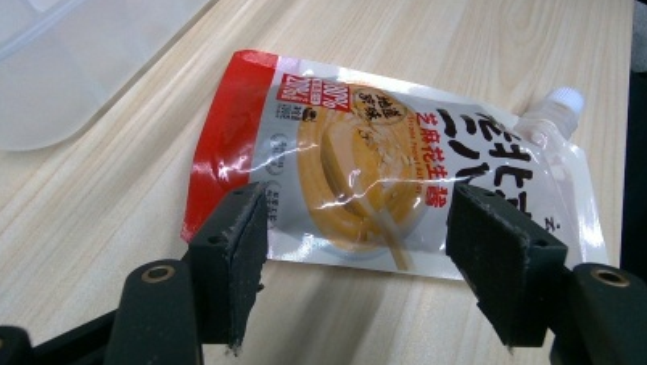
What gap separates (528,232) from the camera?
70 mm

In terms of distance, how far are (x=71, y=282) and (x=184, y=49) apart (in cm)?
10.8

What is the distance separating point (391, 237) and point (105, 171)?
0.111m

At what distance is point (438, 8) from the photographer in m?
0.202

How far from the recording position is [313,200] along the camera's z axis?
122 mm

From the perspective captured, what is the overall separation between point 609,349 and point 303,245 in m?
0.088

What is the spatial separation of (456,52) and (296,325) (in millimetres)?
160

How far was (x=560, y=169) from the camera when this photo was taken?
0.485 feet

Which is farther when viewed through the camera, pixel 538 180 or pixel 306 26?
pixel 306 26

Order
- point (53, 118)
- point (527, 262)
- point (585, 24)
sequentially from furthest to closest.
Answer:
point (585, 24)
point (53, 118)
point (527, 262)

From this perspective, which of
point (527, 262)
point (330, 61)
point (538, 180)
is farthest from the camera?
point (330, 61)

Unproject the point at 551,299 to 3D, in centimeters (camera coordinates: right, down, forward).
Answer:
(4.5, 2.3, 6.8)

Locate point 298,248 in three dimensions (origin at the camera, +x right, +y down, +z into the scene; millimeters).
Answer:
(-9, 23, 122)

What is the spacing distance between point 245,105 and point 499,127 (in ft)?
0.348

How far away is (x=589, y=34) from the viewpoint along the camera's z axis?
213 millimetres

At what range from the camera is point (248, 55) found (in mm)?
154

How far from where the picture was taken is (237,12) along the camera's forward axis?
0.581 feet

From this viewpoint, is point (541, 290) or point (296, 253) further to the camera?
point (296, 253)

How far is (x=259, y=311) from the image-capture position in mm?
121

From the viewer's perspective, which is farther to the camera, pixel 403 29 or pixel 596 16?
pixel 596 16

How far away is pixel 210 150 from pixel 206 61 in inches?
2.36

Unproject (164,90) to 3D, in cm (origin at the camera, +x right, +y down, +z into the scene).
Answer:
(-6.8, -4.0, 15.2)

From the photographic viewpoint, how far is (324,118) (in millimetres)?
133
